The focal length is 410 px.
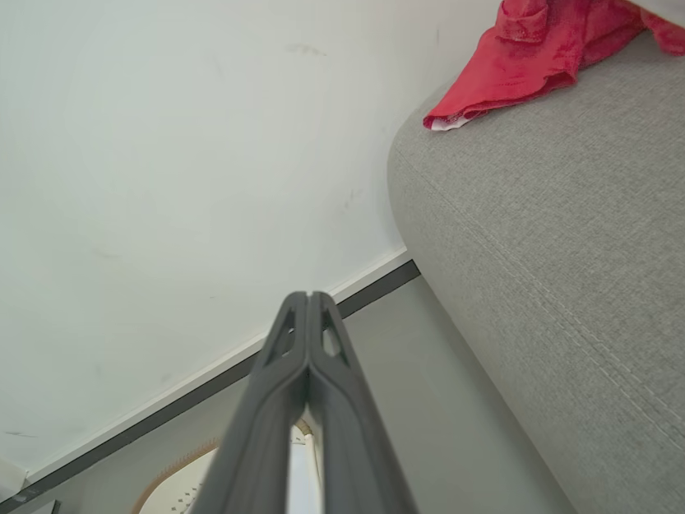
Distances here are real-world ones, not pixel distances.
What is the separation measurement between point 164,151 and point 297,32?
0.241 meters

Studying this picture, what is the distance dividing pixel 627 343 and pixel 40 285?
763mm

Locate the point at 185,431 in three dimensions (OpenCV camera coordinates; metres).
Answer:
(-0.329, 0.363, 0.789)

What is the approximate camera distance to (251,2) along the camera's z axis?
0.494 meters

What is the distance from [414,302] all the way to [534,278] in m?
0.497

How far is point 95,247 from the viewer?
0.606m

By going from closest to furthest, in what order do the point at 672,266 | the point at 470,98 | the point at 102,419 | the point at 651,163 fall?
1. the point at 672,266
2. the point at 651,163
3. the point at 470,98
4. the point at 102,419

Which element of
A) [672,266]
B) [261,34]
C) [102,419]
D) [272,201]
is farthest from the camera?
[102,419]

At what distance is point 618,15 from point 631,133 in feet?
0.314

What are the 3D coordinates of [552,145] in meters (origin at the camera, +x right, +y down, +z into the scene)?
(0.138, -0.073, 0.276)

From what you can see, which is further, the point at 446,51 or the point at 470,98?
the point at 446,51

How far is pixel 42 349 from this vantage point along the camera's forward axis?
679mm

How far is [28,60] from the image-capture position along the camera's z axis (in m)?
0.463

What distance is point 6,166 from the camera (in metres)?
0.516

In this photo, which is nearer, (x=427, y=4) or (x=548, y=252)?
(x=548, y=252)

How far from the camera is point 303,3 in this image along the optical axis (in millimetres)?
507

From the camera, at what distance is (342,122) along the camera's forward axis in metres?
0.596

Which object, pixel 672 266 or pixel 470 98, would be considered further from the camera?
pixel 470 98

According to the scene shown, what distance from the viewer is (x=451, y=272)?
33.5 centimetres

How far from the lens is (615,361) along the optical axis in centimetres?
19.3

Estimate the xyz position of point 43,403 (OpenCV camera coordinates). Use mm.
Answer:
(-613, 299, 746)

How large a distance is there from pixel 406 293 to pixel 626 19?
21.33 inches

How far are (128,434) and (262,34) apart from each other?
840 millimetres
